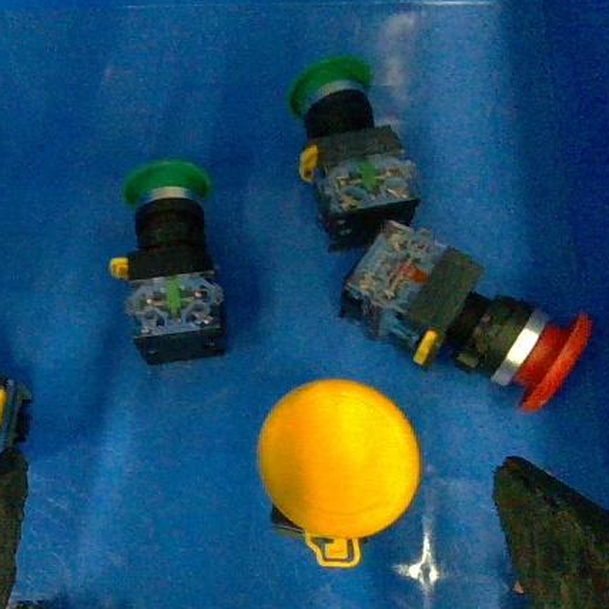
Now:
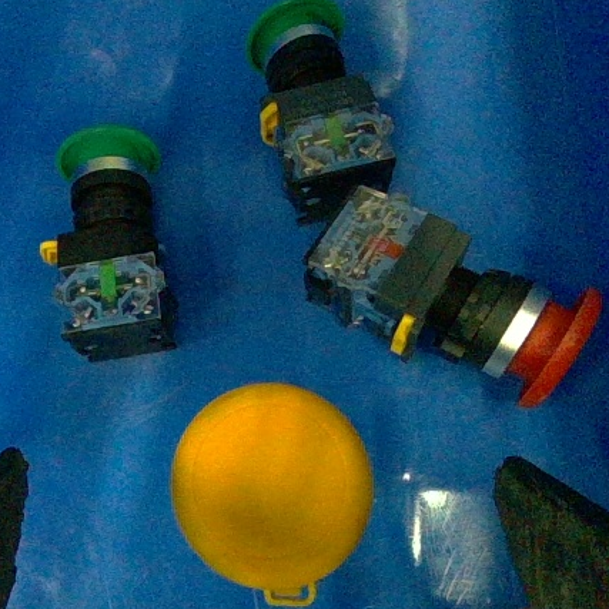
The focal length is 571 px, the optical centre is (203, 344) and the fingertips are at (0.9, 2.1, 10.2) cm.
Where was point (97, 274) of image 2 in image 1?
[164, 288]
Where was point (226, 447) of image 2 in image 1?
[305, 427]
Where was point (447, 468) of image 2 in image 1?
[460, 462]
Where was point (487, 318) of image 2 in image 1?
[497, 335]
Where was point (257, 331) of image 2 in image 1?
[296, 341]
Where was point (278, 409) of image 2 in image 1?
[344, 398]
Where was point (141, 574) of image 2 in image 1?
[198, 548]
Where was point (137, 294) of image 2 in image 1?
[199, 306]
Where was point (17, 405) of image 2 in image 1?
[81, 401]
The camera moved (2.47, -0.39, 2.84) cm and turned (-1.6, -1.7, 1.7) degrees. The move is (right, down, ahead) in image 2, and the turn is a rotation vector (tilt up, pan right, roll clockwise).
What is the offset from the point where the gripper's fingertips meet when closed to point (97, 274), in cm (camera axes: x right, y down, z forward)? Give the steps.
In image 1: (164, 288)
Lens distortion: small
Without the rotation = (164, 288) rotated by (1.6, 1.7, -1.7) degrees = (179, 273)
Disparity in x = 179 − 97 = 82 px
Pixels from centre = 179 − 203 = -24 px
Depth = (focal length × move right − pixels from centre × move ahead) / disparity = (571 × 2.47 − (-24) × 2.84) / 82 = (1410.37 − (-68.16)) / 82 = 1478.53 / 82 = 18.0 cm
Right of the camera = (x − centre x) × depth / focal length = (97 − 203) × 18.0 / 571 = -3.3 cm
Down from the camera = (y − centre y) × depth / focal length = (274 − 344) × 18.0 / 571 = -2.2 cm
From the fingertips = (right, down, depth) − fingertips = (-3.3, -2.2, 18.0) − (0.9, 2.1, 10.2) = (-4.2, -4.3, 7.8) cm
Between the fingers? no
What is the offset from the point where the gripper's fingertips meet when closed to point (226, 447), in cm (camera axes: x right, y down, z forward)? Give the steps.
In image 1: (305, 427)
Lens distortion: small
Without the rotation = (305, 427) rotated by (1.6, 1.7, -1.7) degrees = (324, 408)
Disparity in x = 324 − 226 = 98 px
Pixels from centre = 324 − 203 = 121 px
Depth = (focal length × move right − pixels from centre × move ahead) / disparity = (571 × 2.47 − 121 × 2.84) / 98 = (1410.37 − 343.64) / 98 = 1066.73 / 98 = 10.9 cm
Right of the camera = (x − centre x) × depth / focal length = (226 − 203) × 10.9 / 571 = 0.4 cm
Down from the camera = (y − centre y) × depth / focal length = (447 − 344) × 10.9 / 571 = 2.0 cm
From the fingertips = (right, down, depth) − fingertips = (0.4, 2.0, 10.9) − (0.9, 2.1, 10.2) = (-0.5, -0.1, 0.7) cm
Between the fingers? maybe
